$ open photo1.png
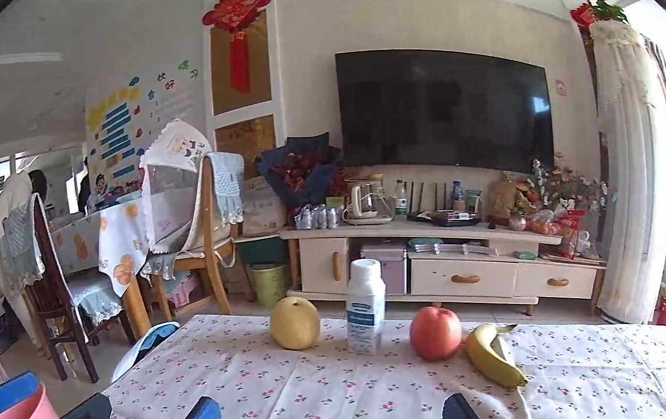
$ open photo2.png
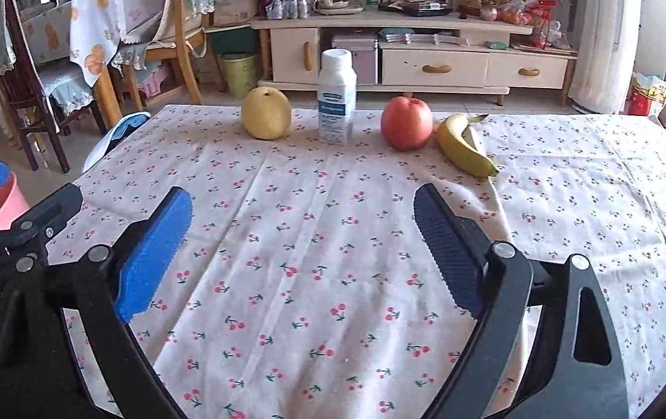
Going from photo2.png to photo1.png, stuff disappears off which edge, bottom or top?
bottom
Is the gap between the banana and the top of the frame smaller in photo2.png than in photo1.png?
yes
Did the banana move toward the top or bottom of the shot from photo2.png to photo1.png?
bottom
